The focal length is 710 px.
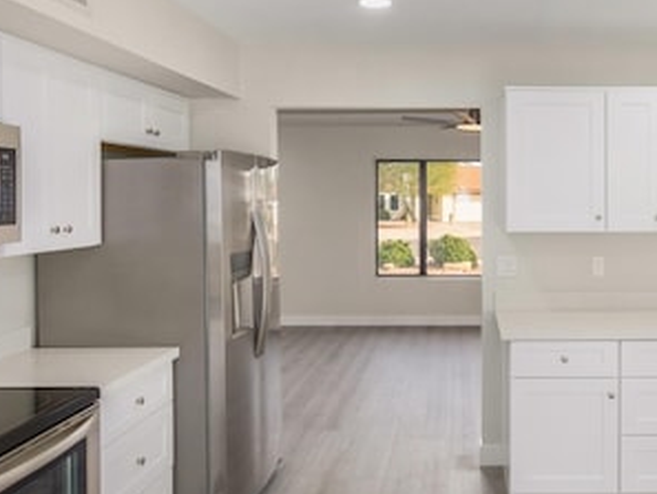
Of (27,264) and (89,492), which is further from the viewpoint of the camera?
(27,264)

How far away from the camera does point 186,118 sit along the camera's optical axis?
4.31 m

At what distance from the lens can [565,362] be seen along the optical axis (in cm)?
345

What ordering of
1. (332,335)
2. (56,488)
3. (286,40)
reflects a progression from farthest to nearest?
(332,335)
(286,40)
(56,488)

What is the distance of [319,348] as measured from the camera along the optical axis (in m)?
7.78

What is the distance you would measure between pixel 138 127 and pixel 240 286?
0.93 metres

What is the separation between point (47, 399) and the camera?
101 inches

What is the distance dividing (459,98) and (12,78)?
235cm

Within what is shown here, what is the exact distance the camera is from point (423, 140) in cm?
858

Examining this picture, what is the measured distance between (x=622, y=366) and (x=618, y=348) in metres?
0.09

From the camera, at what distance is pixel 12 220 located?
8.64 feet

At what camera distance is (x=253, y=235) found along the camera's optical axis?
3704 mm

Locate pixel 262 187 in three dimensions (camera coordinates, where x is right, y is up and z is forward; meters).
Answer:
(-0.33, 0.32, 3.85)

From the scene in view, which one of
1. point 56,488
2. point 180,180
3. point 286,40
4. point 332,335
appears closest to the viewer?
point 56,488

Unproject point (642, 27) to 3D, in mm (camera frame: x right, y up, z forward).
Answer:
(1641, 1151, 3449)

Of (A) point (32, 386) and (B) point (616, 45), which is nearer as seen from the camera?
(A) point (32, 386)

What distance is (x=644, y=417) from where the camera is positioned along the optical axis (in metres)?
3.39

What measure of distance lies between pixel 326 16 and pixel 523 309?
198 cm

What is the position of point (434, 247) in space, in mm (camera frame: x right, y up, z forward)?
(1343, 6, 8840)

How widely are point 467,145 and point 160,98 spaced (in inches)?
207

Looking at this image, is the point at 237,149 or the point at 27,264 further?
the point at 237,149

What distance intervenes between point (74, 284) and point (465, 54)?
2390 millimetres

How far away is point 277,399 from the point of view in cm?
417
